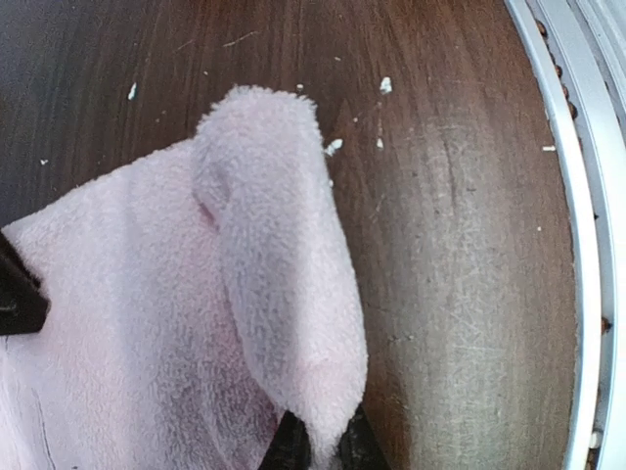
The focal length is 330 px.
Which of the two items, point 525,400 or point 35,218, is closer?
point 525,400

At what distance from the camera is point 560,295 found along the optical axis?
0.323ft

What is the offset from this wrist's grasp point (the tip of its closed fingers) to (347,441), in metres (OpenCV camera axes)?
(0.005, -0.006, -0.023)

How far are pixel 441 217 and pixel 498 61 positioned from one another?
7.5 cm

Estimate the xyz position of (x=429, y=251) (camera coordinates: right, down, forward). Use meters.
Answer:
(0.036, 0.002, 0.106)

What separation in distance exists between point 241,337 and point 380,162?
0.074m

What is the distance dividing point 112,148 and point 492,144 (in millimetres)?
160

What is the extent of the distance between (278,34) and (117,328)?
137mm

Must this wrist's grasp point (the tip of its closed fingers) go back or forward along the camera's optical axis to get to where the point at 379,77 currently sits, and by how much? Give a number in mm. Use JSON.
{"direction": "forward", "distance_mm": 21}

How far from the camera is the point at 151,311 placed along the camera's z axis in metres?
0.106

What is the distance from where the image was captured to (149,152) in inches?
4.84

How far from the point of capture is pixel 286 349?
0.082m

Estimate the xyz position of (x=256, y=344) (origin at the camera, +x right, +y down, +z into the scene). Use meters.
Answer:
(-0.018, 0.028, 0.088)

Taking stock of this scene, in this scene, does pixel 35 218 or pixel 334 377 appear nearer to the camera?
pixel 334 377

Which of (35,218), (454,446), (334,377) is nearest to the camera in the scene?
(334,377)

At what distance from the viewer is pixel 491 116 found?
10.8cm

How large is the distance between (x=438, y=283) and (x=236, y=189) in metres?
0.072

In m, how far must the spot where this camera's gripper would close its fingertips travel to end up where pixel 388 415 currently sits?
0.025

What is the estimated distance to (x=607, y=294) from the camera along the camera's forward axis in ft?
0.314

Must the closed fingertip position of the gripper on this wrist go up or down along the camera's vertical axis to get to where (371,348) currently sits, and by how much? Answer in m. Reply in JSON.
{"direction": "up", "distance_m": 0.019}

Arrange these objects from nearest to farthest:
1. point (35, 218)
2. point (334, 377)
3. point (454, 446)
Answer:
point (334, 377) → point (454, 446) → point (35, 218)

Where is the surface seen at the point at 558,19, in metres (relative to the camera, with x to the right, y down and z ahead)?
(0.118, -0.112, 0.107)

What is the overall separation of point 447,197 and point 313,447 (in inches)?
3.48

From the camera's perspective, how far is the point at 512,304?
0.331 feet

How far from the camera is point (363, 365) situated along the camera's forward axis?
0.270 ft

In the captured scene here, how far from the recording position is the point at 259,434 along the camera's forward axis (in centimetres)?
9.4

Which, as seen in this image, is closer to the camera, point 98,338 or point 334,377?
point 334,377
